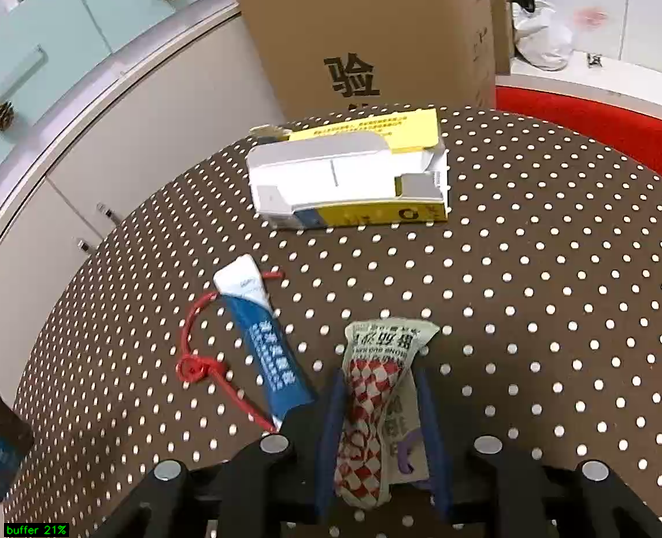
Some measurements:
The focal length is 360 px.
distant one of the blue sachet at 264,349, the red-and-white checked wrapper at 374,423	blue sachet
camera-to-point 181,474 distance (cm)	6.7
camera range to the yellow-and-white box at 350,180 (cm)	15.4
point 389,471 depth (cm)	10.3
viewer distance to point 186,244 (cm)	22.5
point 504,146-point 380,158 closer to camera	point 380,158
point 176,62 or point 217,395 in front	point 217,395
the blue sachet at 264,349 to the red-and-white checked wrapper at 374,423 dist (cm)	5.5
